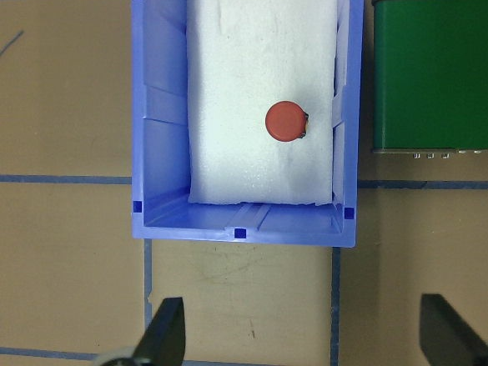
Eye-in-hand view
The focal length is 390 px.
In the image seen by the wrist camera, must the arm shift upward or downward to aim at the red button near (286, 119)? -> up
What's the along-axis gap between the gripper tips and the red button near (286, 119)? Answer in millimeters. -> 212
